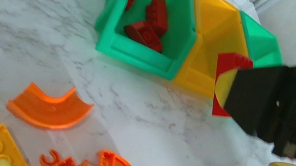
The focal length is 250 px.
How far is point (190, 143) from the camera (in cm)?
37.2
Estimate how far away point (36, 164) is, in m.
0.243
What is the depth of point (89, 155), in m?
0.277
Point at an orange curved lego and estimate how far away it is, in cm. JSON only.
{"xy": [51, 107], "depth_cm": 25.9}
